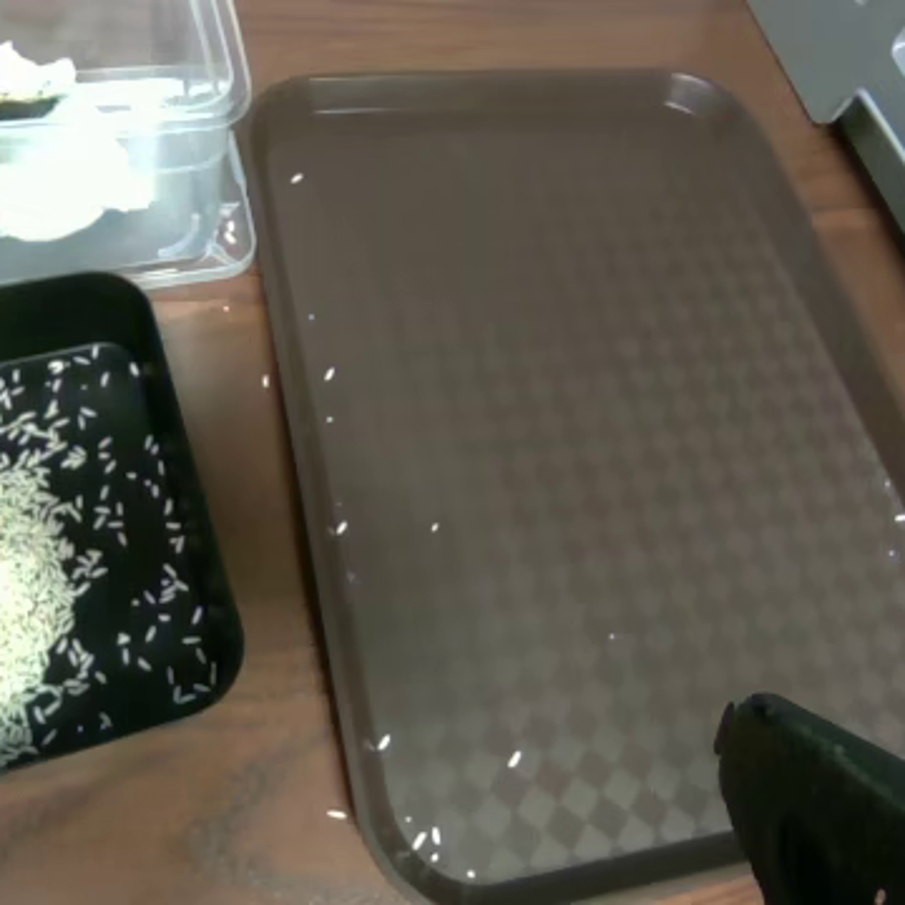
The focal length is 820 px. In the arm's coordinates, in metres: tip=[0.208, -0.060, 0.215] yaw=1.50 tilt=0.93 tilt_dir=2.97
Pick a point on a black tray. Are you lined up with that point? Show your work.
Black tray: at (74, 318)
Going straight down, the gripper lands at: (245, 824)
Error right in the image ≈ -0.088 m
Error up in the image ≈ 0.199 m
Image right, in the arm's axes = (cos(yaw), sin(yaw)) = (cos(1.50), sin(1.50)) = (0.071, 0.997)
Image up, in the arm's axes = (-sin(yaw), cos(yaw)) = (-0.997, 0.071)
Move = error right × image right + error up × image up = -0.088 × (0.071, 0.997) + 0.199 × (-0.997, 0.071) = (-0.205, -0.074) m
Target = tip + move = (0.208, -0.060) + (-0.205, -0.074) = (0.003, -0.134) m
Length of the move = √((-0.205)² + (-0.074)²) = 0.218 m
Lined up (within 0.02 m)? 0.218 ≥ 0.02, so no
